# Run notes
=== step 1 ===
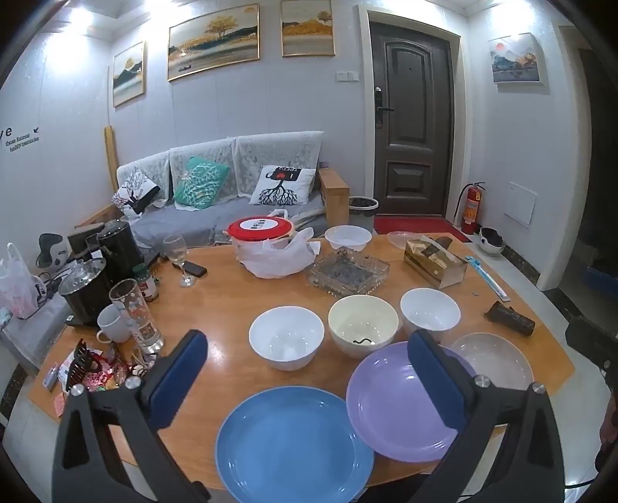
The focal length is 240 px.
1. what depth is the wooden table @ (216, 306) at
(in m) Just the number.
0.512
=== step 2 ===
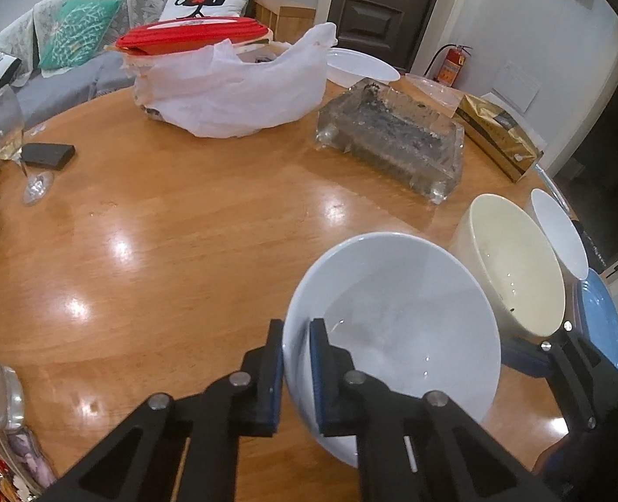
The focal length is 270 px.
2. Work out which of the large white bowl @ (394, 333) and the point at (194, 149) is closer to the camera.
large white bowl @ (394, 333)
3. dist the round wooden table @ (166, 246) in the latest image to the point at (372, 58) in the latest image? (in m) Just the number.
0.471
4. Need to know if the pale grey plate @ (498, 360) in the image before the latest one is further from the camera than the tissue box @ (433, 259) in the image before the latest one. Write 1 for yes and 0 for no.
0
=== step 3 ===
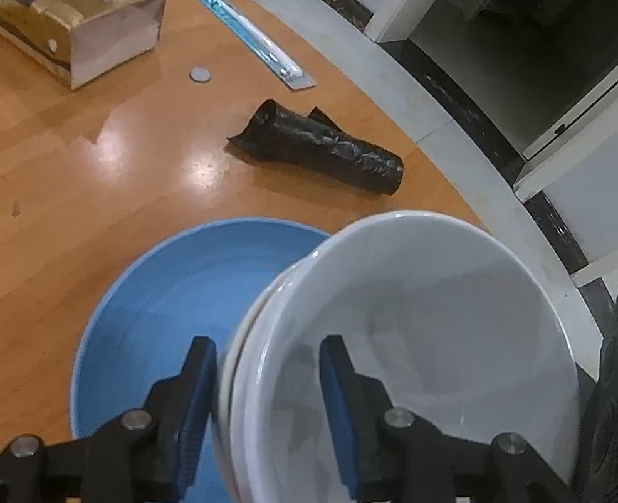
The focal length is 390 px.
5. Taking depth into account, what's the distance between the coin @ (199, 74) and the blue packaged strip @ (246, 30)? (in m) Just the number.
0.099
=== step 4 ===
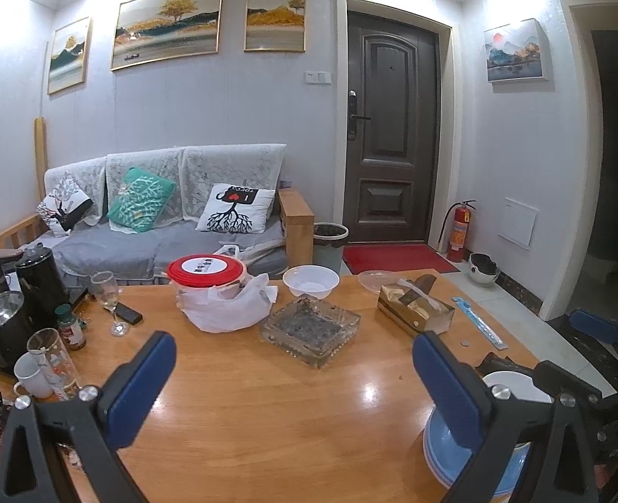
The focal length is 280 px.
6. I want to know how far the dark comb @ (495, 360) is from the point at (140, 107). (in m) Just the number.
2.168
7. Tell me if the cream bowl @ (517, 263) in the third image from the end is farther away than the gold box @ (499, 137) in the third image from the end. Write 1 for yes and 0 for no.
0
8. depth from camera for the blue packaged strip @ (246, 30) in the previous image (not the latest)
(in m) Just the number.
0.358
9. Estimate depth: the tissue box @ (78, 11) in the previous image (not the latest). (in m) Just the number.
0.199
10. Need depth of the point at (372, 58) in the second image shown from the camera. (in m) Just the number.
0.393
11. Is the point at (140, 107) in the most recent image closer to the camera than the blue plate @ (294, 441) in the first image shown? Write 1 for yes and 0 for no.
0
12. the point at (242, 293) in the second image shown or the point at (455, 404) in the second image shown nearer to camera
point at (455, 404) in the second image shown
